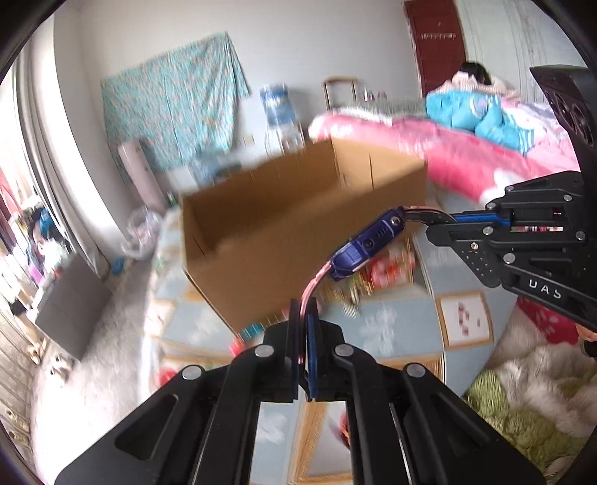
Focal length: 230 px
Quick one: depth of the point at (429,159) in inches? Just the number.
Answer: 17.8
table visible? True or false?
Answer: True.
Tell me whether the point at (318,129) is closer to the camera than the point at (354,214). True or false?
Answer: False.
